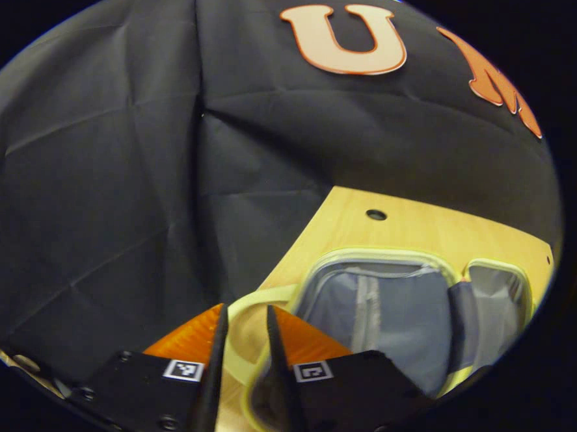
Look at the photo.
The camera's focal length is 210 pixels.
From the viewpoint of this shot, is the suitcase located at [386, 306] under 100mm away?
[1] No
[2] Yes
[1]
Check if the surface at [130, 324] is closer to camera than the surface at [382, 303].
[1] No
[2] Yes
[1]
Kindly provide the distance between the suitcase located at [386, 306] and the surface at [194, 130].
[1] 788mm
[2] 402mm
[1]
Find which of the surface at [231, 201] and the surface at [315, 123] lies farther from the camera.
[1] the surface at [231, 201]
[2] the surface at [315, 123]
[1]
Q: distance between the surface at [130, 324] and the surface at [265, 131]?
[1] 608mm
[2] 978mm
[3] 378mm
[2]
The surface at [194, 130] — depth?
[1] 637mm
[2] 1085mm
[1]
